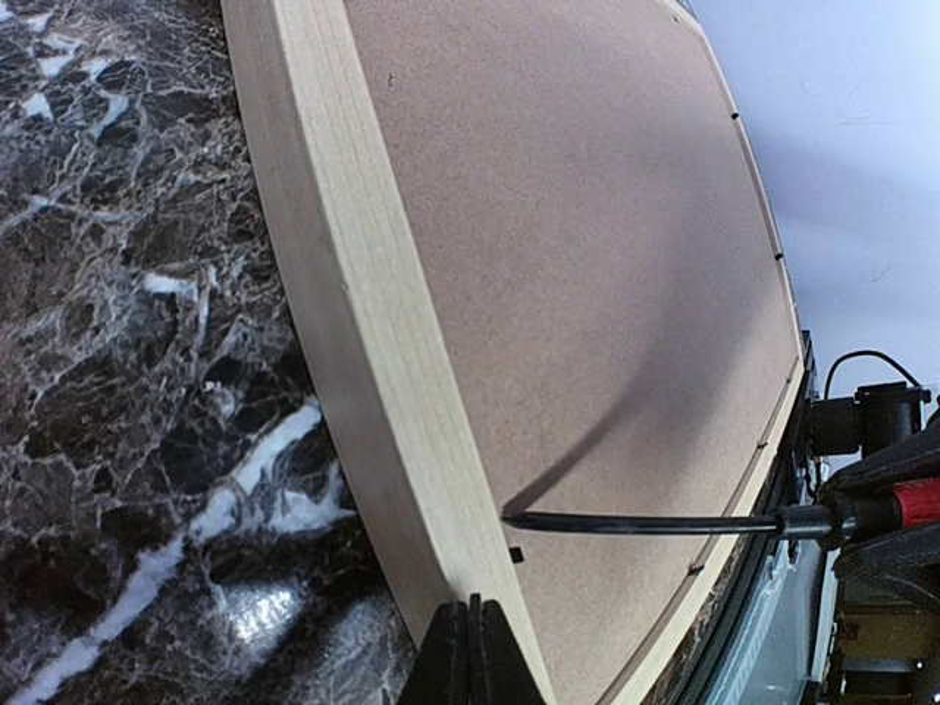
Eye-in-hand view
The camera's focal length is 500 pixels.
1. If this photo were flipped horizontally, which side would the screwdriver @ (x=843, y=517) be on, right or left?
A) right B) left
B)
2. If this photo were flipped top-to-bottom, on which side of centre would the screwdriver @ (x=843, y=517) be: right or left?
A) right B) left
A)
